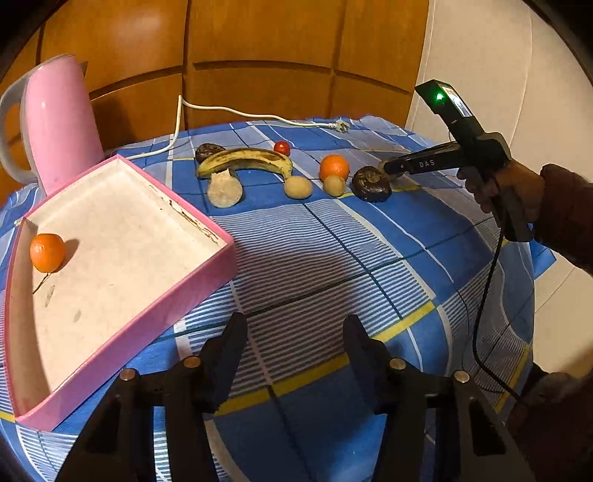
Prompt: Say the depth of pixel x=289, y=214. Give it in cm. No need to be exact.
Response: About 21 cm from the camera.

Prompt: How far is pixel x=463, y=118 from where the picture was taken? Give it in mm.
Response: Roughly 148 mm.

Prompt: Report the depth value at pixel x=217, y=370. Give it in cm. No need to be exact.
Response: About 7 cm from the camera.

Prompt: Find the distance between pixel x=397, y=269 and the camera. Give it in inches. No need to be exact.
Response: That's 7 in.

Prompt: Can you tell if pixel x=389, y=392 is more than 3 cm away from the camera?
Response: Yes.

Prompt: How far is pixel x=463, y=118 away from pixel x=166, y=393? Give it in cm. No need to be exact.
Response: Around 29 cm.

